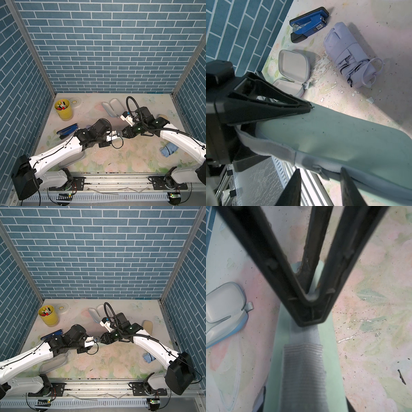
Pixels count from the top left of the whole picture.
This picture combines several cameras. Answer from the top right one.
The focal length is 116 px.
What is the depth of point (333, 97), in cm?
31.3
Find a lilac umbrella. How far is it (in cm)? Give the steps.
Location: (346, 53)
Opposite edges: (326, 35), (375, 81)
Apparent span = sqrt((375 - 326)^2 + (81 - 35)^2) = 67 px
True span ≈ 16.3 cm
Depth = focal length * true span / apparent span = 116 * 16.3 / 67 = 28.2 cm
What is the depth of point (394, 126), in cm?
22.2
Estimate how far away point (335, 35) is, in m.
0.28
